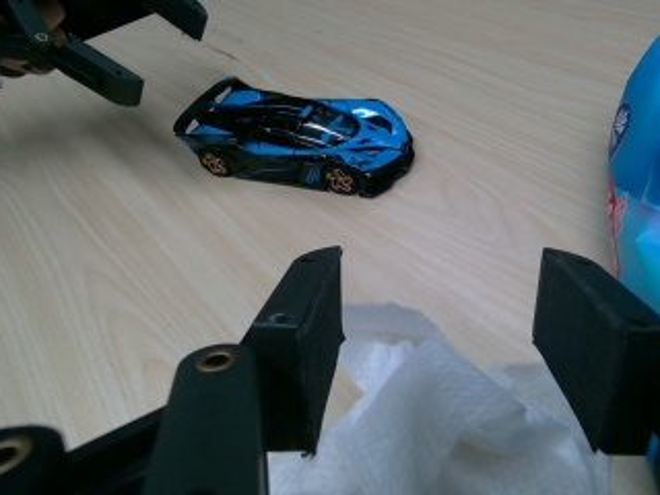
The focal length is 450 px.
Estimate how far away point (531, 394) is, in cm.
17.3
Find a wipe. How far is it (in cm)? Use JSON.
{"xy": [448, 430], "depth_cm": 15.9}
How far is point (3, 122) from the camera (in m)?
0.381
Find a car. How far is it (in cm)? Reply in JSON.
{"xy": [269, 137], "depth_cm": 27.5}
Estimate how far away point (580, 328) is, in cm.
8.1
